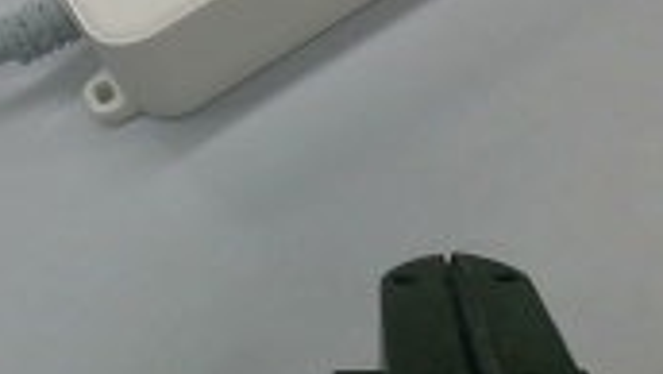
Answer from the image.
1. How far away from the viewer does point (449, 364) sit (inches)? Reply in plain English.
It's 3.4 inches away.
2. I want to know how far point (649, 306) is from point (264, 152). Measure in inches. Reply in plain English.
Roughly 3.6 inches.
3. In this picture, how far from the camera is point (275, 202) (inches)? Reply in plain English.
About 7.4 inches.
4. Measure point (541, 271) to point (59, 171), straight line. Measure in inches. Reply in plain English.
That's roughly 4.6 inches.
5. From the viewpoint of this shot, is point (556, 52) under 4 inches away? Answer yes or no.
no
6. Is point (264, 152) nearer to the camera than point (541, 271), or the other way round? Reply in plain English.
Point (541, 271) is closest.
